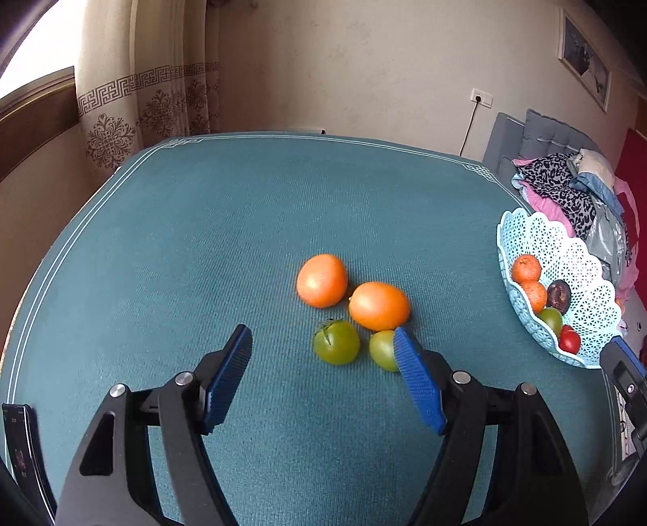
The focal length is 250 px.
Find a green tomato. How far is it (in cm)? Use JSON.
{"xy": [335, 342], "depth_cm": 14.8}
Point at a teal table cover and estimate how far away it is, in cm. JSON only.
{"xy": [196, 240], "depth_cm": 22.3}
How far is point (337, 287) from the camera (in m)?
0.177
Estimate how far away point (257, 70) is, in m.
0.982
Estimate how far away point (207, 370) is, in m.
0.077
